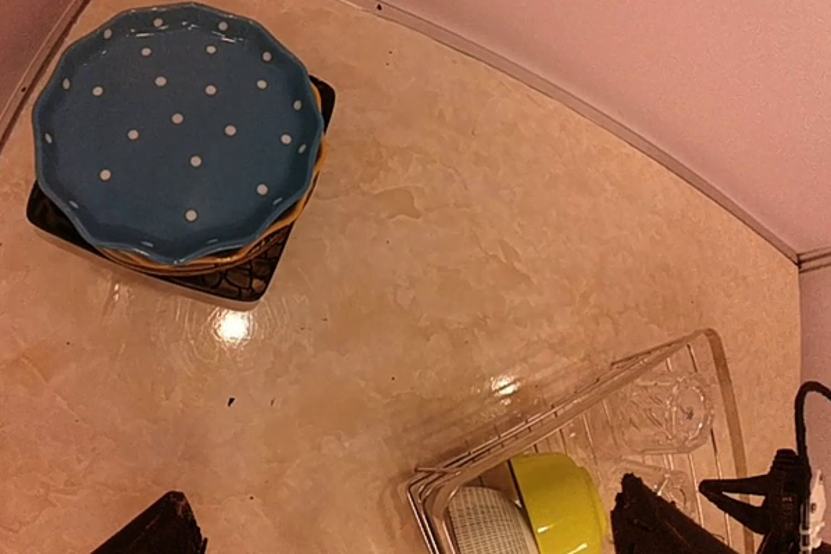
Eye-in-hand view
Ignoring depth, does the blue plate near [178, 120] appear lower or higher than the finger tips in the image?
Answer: higher
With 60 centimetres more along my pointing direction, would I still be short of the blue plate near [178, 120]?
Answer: no
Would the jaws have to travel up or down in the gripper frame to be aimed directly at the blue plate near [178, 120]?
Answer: up
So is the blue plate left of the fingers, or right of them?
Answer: left
